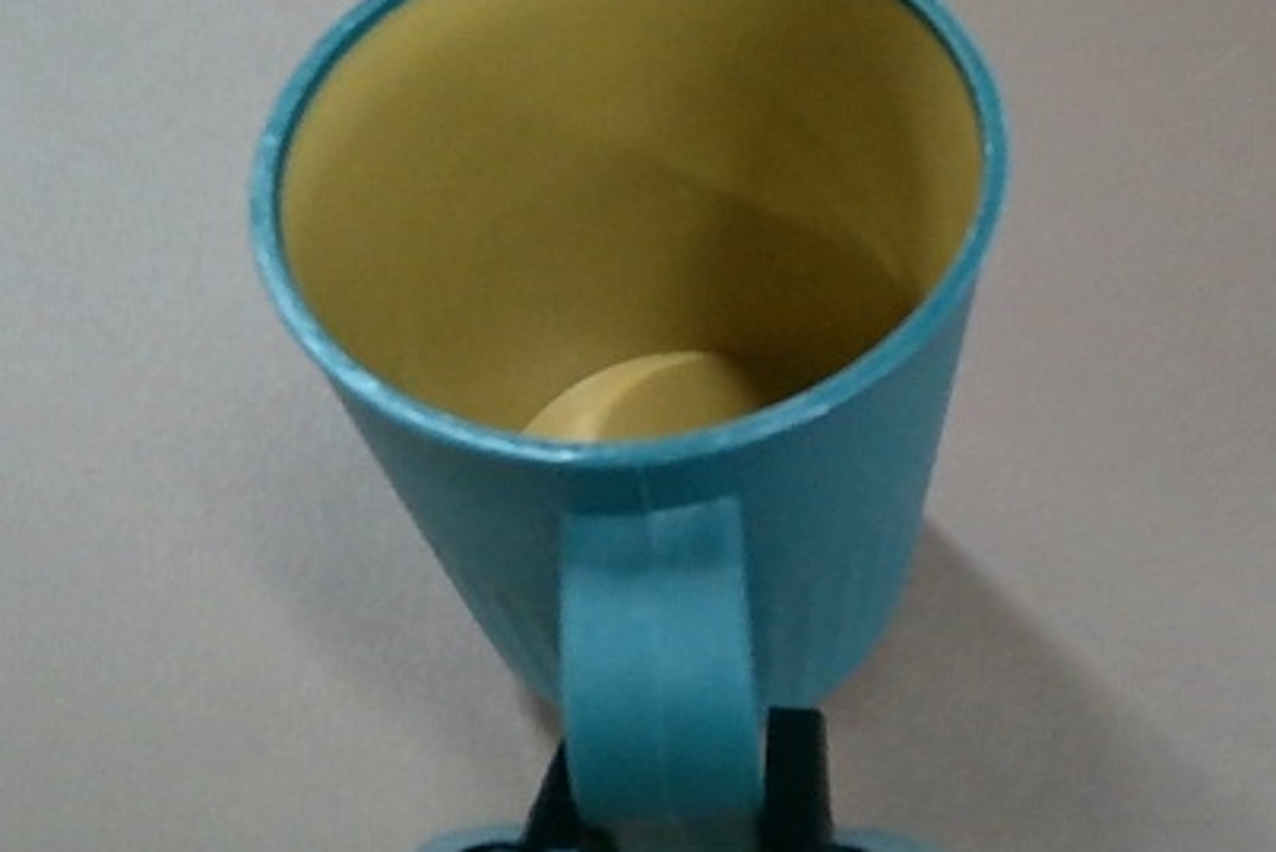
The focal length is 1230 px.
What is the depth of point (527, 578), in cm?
14.0
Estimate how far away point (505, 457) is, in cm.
11.7
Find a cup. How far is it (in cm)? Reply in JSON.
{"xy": [628, 194], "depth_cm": 19.0}
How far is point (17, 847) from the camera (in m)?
0.20
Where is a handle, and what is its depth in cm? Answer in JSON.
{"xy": [666, 707], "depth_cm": 11.3}
